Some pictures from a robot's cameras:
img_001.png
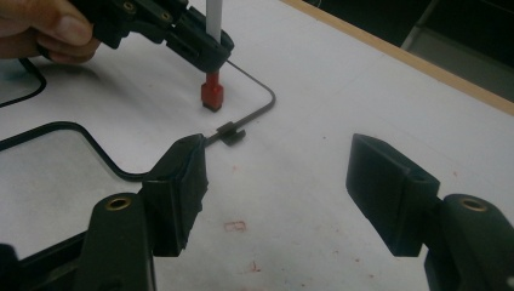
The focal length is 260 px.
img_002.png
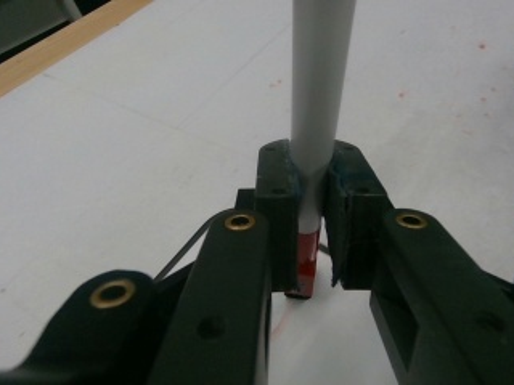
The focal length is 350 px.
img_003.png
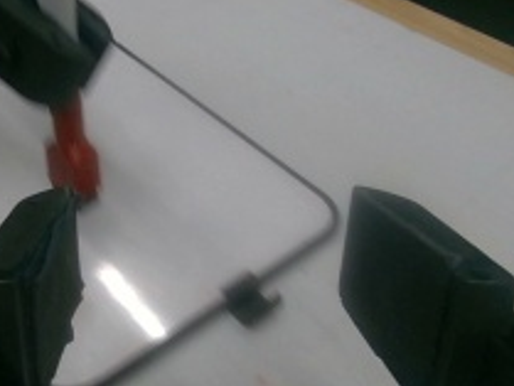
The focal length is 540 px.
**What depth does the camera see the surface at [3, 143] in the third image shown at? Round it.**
about 25 centimetres

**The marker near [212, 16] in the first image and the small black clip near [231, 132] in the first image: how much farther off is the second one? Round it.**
about 5 centimetres

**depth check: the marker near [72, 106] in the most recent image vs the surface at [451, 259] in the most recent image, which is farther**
the marker near [72, 106] in the most recent image

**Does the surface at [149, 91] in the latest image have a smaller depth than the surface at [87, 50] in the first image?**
nope

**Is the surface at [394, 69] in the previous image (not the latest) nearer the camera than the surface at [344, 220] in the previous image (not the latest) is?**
nope

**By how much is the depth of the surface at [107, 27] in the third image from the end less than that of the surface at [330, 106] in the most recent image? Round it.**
17 centimetres

